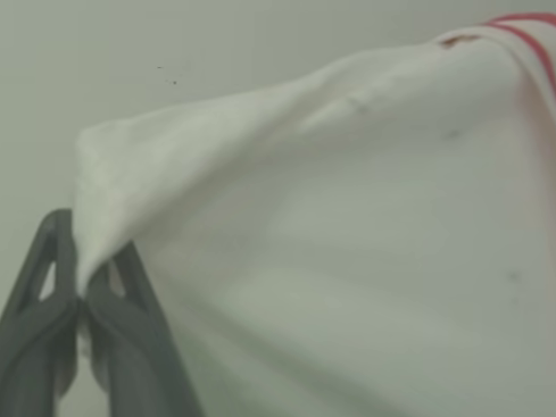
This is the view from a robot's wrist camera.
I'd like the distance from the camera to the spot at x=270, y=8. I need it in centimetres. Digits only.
44
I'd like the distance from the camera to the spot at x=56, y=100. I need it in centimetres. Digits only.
37
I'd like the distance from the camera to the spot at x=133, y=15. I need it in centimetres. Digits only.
40
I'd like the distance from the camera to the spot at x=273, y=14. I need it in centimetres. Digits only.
44
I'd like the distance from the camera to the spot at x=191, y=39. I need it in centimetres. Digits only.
41
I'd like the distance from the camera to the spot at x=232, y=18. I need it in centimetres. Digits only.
42
